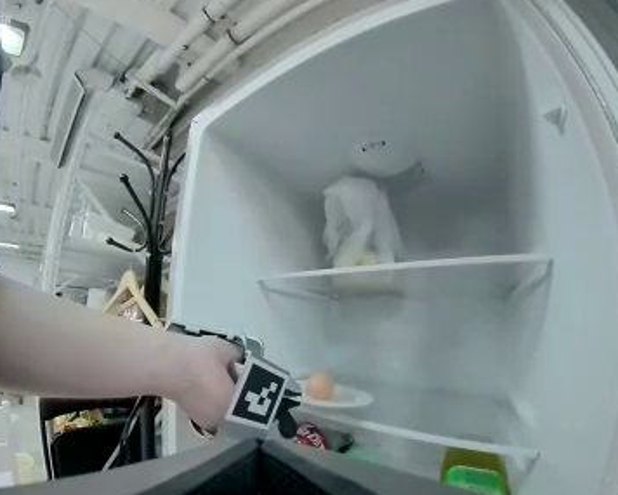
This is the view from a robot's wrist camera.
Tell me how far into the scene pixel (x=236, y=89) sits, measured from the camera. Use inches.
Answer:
Somewhere near 14.6in.
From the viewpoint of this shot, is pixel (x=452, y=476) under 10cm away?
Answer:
No.
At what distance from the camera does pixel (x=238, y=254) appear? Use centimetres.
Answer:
42.6cm, roughly.
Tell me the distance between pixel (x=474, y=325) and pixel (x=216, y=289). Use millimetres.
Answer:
I'd say 504mm.
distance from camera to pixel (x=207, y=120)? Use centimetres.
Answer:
It's about 40.1cm away.
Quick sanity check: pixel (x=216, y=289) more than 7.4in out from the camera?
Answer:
Yes.
